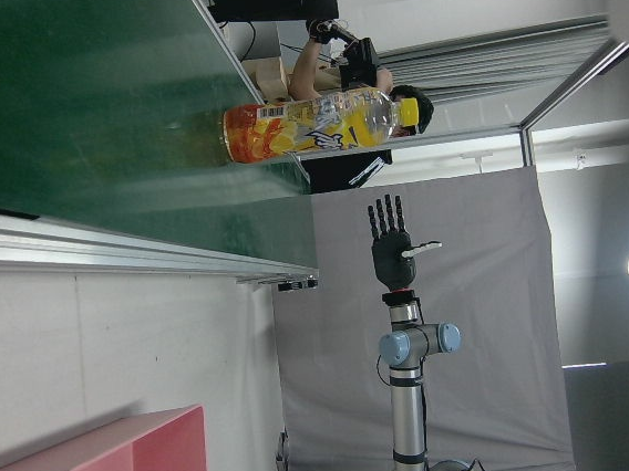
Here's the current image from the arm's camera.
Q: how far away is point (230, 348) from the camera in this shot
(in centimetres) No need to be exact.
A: 121 cm
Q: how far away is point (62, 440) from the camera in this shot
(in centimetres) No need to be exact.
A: 55 cm
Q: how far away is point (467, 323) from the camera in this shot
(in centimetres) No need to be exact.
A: 168 cm
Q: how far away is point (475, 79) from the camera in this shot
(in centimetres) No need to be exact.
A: 291 cm
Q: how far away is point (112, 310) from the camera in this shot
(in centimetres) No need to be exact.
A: 69 cm
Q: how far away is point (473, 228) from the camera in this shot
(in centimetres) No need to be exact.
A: 170 cm
